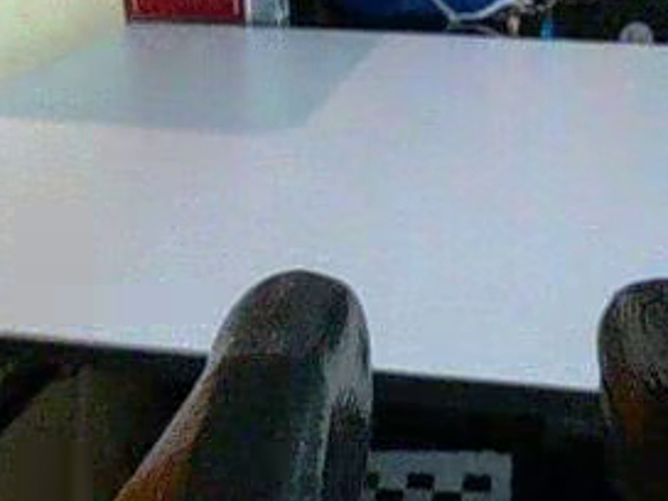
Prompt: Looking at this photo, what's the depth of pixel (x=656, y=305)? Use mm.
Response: 91 millimetres

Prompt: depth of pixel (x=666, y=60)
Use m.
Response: 0.91 metres

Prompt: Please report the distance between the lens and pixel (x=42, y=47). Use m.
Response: 0.98 metres

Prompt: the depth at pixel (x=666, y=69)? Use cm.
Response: 89 centimetres

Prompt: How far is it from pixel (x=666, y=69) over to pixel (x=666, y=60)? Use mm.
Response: 29 millimetres

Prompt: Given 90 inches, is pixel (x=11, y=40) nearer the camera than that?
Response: yes

